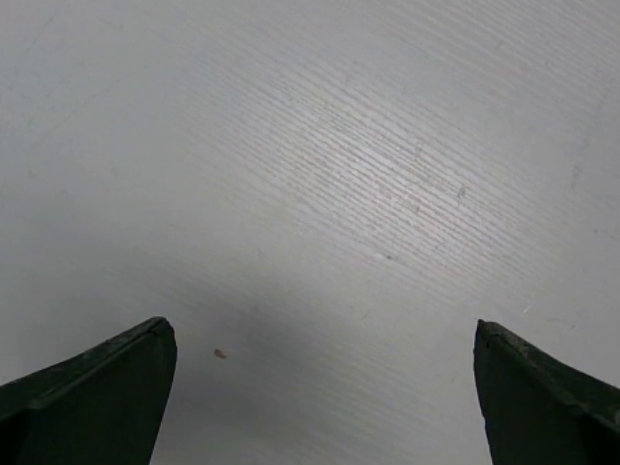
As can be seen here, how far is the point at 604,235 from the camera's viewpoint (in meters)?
0.286

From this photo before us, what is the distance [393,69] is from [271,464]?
0.216 m

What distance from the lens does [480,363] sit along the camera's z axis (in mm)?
138

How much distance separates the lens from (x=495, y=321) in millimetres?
284

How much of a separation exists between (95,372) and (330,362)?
0.618 feet

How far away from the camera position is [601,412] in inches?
3.08

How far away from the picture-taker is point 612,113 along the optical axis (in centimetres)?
28.7

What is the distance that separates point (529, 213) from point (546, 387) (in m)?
0.211

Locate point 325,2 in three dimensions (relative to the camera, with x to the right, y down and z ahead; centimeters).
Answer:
(0.8, -11.6, 28.0)

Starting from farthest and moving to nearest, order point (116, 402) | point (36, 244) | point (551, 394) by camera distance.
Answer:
1. point (36, 244)
2. point (116, 402)
3. point (551, 394)

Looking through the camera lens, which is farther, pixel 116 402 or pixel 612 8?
pixel 612 8

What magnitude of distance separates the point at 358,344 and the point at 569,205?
137 mm

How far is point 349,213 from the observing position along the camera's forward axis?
281 millimetres

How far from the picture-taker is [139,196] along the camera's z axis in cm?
27.6

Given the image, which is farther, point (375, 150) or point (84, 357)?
point (375, 150)

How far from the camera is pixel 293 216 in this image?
0.279 m

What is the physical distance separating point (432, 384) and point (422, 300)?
4.6 centimetres

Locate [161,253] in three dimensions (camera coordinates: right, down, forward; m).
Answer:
(-0.075, 0.011, 0.277)

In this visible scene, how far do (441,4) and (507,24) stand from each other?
0.120ft

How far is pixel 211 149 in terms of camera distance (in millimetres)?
278

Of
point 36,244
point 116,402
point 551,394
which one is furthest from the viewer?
point 36,244

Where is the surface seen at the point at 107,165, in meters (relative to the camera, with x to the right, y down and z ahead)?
(-0.100, -0.033, 0.276)

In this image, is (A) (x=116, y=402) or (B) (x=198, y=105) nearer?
(A) (x=116, y=402)
